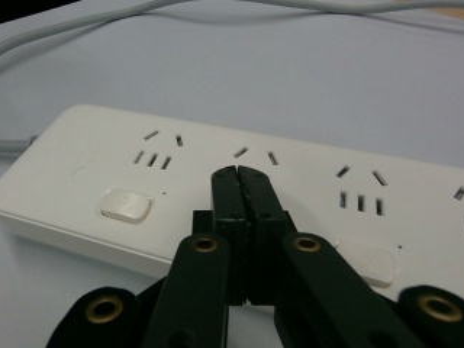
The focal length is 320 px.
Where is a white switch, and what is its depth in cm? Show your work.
Location: (125, 205)
Endpoints: (121, 219), (128, 190)
Size in pixels = √((128 − 121)² + (219 − 190)²) = 30 px
True size ≈ 1.1 cm
Depth = focal length × true size ÷ size in pixels = 320 × 1.1 ÷ 30 = 11.7 cm
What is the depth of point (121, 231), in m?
0.11
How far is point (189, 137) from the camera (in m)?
0.14
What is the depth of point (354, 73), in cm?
22.0
